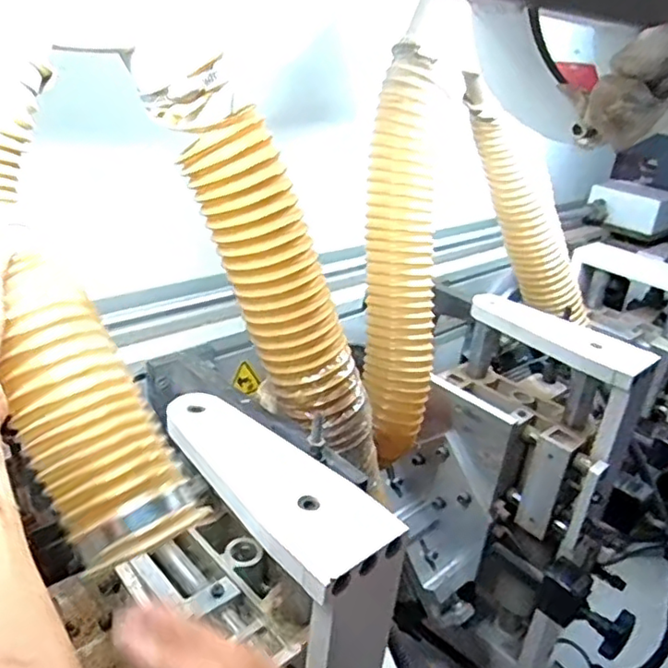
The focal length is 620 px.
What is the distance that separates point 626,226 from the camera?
1493 millimetres

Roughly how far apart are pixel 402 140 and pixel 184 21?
0.30 meters

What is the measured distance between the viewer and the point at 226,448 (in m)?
0.49

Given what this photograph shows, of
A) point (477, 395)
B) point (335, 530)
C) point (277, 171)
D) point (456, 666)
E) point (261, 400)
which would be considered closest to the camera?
point (335, 530)

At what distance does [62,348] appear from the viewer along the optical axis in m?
0.40

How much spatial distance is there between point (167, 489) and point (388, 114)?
18.75 inches

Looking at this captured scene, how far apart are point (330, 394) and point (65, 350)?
26.2cm

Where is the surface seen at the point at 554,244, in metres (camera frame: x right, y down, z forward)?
(0.327, -0.134, 0.918)

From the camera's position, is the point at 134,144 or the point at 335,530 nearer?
the point at 335,530

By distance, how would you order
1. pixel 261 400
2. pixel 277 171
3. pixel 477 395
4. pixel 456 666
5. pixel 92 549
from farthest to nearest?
pixel 456 666 > pixel 477 395 > pixel 261 400 > pixel 277 171 > pixel 92 549

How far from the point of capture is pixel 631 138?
0.33 m

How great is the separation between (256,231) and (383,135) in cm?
23.0

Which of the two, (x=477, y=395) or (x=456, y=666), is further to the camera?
(x=456, y=666)

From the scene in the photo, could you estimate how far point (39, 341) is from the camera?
39.1 centimetres

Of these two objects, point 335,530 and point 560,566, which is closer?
point 335,530

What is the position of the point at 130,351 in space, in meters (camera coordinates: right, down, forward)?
(-0.245, 0.022, 0.742)

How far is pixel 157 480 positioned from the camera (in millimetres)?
404

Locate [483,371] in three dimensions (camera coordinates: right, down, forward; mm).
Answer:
(215, 54, 885)

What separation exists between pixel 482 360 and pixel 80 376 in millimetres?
611

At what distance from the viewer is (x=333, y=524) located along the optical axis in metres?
0.43

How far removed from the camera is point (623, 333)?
1.19m

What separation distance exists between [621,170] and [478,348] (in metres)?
0.92

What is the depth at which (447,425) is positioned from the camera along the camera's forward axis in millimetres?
838
